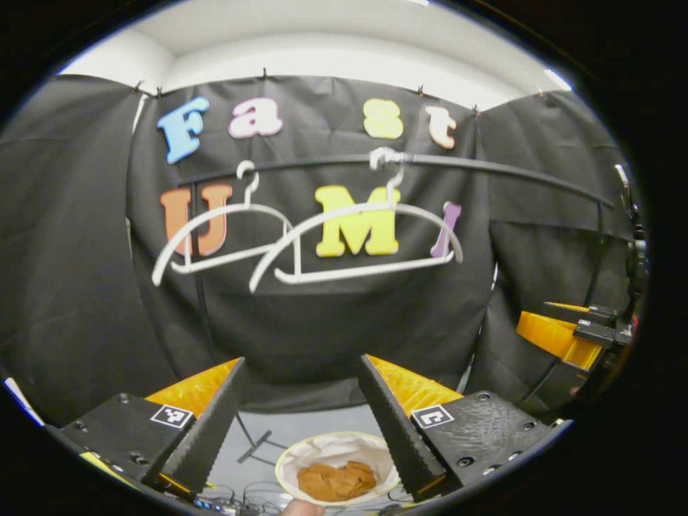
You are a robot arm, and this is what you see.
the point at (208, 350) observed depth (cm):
77.2
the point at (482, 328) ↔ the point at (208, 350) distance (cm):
129.1
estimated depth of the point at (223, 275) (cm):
73.4
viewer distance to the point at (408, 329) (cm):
90.3
